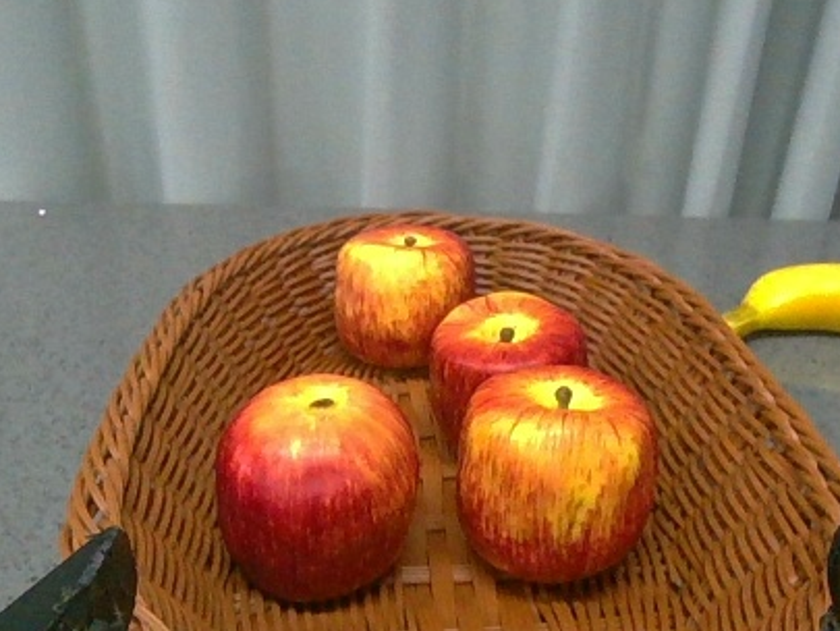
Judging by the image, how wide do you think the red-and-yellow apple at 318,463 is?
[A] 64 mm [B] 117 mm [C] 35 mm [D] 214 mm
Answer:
A
